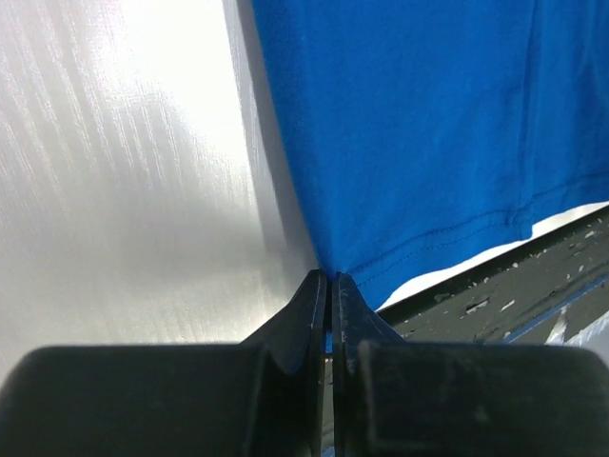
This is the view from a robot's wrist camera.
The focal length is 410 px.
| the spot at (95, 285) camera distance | 12.2 centimetres |
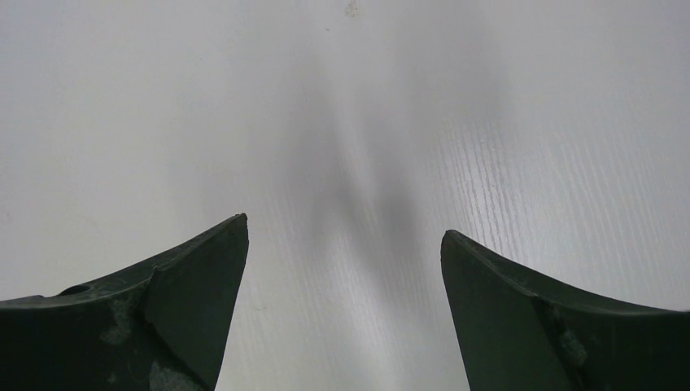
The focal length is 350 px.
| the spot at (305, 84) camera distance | 24.6 centimetres |
